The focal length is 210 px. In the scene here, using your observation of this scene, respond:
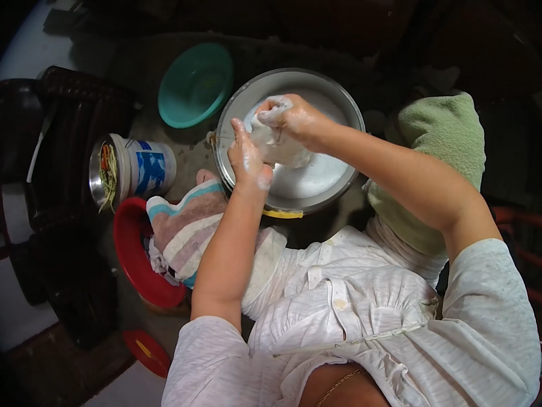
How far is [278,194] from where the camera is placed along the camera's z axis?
538 millimetres

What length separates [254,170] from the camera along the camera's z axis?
0.317m

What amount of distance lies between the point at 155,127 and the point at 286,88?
78.5cm

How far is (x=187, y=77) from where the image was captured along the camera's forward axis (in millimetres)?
751

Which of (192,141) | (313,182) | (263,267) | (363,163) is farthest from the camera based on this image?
(192,141)

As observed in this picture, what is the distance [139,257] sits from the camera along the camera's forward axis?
66.7 cm

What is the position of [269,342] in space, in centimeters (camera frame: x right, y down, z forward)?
(-0.5, 17.9, 22.6)

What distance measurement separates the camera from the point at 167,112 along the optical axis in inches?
29.60

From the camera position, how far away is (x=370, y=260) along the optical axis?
12.09 inches

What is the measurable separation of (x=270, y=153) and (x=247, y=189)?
0.070 m

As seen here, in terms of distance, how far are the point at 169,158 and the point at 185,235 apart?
625mm

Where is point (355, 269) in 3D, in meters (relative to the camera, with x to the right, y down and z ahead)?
(0.130, 0.102, 0.292)

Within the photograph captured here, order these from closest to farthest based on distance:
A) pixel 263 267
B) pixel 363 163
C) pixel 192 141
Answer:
pixel 363 163 → pixel 263 267 → pixel 192 141

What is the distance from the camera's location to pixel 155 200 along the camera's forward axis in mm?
407

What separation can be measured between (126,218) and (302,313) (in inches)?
27.13

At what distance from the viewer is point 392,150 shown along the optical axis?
0.714 feet

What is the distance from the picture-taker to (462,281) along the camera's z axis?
121 mm

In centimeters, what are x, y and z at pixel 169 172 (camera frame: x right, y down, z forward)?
(-45.0, -13.9, 84.0)

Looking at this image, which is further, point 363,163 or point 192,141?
point 192,141

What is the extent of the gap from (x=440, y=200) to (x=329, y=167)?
1.055 feet

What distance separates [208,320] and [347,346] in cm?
18.4
